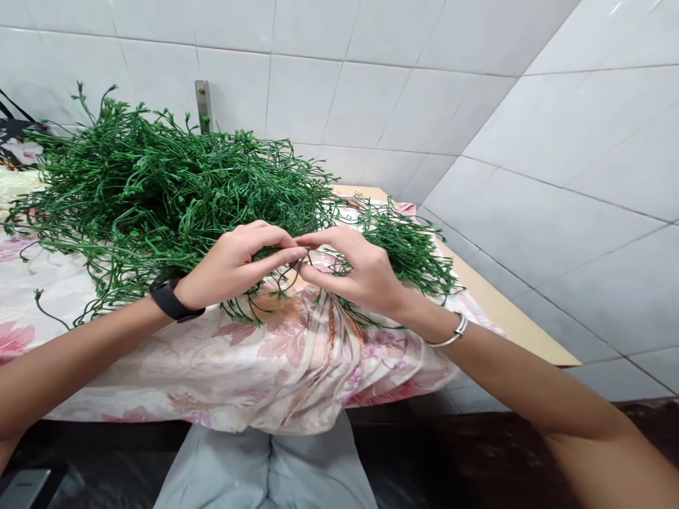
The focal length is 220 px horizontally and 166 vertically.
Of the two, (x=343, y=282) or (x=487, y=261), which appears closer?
(x=343, y=282)

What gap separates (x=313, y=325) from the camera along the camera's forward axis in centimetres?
24.6

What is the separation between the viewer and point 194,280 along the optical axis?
151mm

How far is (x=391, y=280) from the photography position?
0.712ft

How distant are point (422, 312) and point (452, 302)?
141 mm

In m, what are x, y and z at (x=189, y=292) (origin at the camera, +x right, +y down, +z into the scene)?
(-0.113, 0.039, 0.147)

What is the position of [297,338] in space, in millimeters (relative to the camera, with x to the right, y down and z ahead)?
(-43, 114, 226)

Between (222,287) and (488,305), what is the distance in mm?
356

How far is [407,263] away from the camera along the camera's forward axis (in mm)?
324

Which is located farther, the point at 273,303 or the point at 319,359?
the point at 273,303

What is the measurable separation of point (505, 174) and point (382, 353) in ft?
2.032

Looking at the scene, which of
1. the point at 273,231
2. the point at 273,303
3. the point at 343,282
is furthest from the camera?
the point at 273,303

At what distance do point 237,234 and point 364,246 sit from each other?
10.5 centimetres

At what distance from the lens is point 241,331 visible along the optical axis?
21.3cm

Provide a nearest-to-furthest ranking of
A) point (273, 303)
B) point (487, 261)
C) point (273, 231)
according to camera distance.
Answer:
1. point (273, 231)
2. point (273, 303)
3. point (487, 261)

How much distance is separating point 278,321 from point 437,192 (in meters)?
0.747

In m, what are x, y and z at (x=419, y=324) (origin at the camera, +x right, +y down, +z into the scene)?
(0.065, 0.081, 0.225)

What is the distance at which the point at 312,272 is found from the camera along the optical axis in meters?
0.199

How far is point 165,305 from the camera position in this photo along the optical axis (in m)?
0.140

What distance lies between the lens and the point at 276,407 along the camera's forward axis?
0.285 meters

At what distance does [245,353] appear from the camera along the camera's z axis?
201 millimetres

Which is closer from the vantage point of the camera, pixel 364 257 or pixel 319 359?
pixel 364 257

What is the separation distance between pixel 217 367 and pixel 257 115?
666 mm
